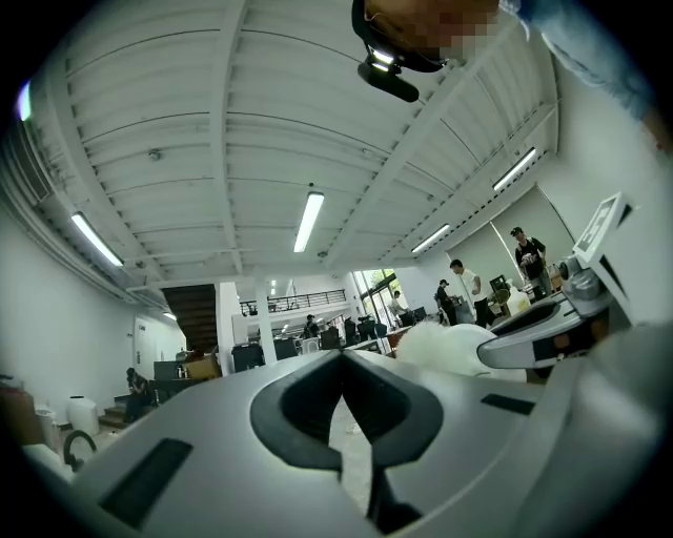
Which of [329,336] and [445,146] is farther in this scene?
[329,336]

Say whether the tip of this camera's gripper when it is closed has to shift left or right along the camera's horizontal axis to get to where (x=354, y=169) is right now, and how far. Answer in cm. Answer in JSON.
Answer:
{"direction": "right", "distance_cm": 19.0}

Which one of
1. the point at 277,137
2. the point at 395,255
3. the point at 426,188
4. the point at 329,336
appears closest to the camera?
the point at 277,137

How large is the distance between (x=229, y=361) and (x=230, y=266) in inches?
77.26

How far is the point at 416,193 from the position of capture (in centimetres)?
247.7

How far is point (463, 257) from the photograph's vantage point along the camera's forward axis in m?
4.340

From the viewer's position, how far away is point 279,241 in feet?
9.020

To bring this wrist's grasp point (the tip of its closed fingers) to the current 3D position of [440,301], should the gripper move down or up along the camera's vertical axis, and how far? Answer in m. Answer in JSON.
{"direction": "down", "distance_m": 0.786}

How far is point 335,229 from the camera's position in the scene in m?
2.897

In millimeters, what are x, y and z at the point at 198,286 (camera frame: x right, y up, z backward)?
(-3199, -359, -2922)

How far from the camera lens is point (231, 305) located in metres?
3.819

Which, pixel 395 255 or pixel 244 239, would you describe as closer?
pixel 244 239

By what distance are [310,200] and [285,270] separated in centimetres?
212.3

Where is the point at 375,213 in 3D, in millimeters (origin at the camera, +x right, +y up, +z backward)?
(665, 1031, -2760)

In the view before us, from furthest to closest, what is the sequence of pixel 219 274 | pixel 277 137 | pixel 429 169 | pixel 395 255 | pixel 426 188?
pixel 395 255 → pixel 219 274 → pixel 426 188 → pixel 429 169 → pixel 277 137

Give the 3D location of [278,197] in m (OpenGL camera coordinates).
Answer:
(-0.793, 0.958, -1.891)

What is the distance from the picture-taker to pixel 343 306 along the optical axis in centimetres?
632.7

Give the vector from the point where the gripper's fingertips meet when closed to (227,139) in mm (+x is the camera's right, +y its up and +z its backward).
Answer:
(-1053, 1288, -946)

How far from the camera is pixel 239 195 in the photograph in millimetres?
1679

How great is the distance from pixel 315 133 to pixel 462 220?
4449 mm

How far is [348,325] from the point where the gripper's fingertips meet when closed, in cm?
426.3

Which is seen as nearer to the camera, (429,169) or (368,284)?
(429,169)

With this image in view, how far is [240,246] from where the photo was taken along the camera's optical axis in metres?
2.540

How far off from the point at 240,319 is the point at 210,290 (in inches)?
46.65

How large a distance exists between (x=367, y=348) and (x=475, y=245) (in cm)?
439.2

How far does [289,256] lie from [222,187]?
81.88 inches

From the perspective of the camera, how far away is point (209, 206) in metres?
1.634
